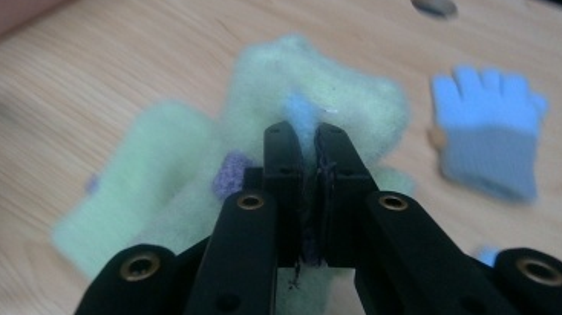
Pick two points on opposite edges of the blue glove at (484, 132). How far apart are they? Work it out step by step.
Actual size ~ 6.8 cm
Edge pixels: (440, 127), (536, 139)
Size in the image = sqrt((536 - 440)**2 + (139 - 127)**2) = 97 px
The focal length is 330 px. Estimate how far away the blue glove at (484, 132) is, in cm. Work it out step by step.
Depth = focal length * actual size / size in the image = 330 * 6.8 / 97 = 23.1 cm
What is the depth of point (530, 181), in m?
0.21
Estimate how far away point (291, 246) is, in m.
0.08
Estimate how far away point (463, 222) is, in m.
0.21
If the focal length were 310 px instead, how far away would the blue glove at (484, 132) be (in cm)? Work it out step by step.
Depth = focal length * actual size / size in the image = 310 * 6.8 / 97 = 21.7 cm
